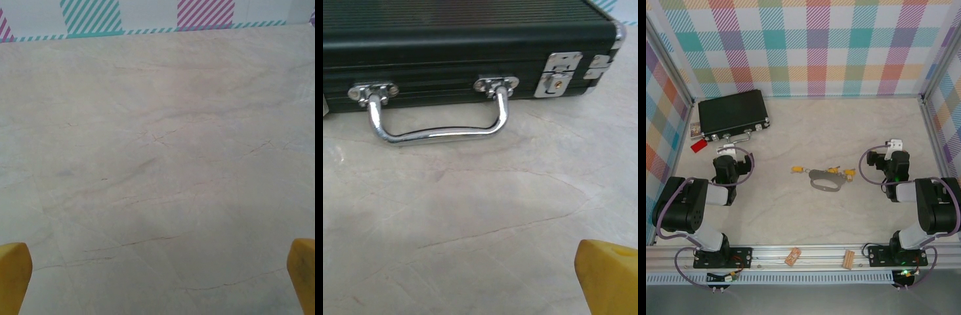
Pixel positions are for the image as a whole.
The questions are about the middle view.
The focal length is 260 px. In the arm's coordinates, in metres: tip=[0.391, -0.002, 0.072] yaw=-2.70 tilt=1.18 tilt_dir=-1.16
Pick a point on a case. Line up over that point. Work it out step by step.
Case: pixel (433, 39)
Going straight down, the gripper lands at: (437, 294)
Error right in the image ≈ -0.008 m
Error up in the image ≈ 0.140 m
Image right, in the arm's axes = (cos(yaw), sin(yaw)) = (cos(-2.70), sin(-2.70)) = (-0.904, -0.427)
Image up, in the arm's axes = (-sin(yaw), cos(yaw)) = (0.427, -0.904)
Move = error right × image right + error up × image up = -0.008 × (-0.904, -0.427) + 0.140 × (0.427, -0.904) = (0.067, -0.123) m
Target = tip + move = (0.391, -0.002) + (0.067, -0.123) = (0.458, -0.125) m
Distance to move = √(0.067² + (-0.123)²) = 0.140 m
Lined up to begin with (within 0.02 m)? 0.140 ≥ 0.02, so no
